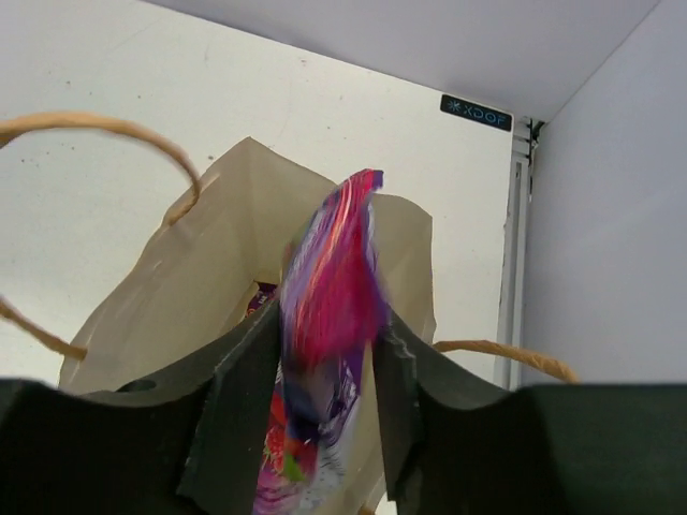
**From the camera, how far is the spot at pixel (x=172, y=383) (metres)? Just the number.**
0.076

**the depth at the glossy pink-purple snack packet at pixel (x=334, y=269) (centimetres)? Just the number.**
12.7

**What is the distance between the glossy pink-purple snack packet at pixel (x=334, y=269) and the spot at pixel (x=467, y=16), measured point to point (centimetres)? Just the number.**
52.0

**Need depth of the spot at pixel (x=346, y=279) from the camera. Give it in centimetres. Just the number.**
12.8

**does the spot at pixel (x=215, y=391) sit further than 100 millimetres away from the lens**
no

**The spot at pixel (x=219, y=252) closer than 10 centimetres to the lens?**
no

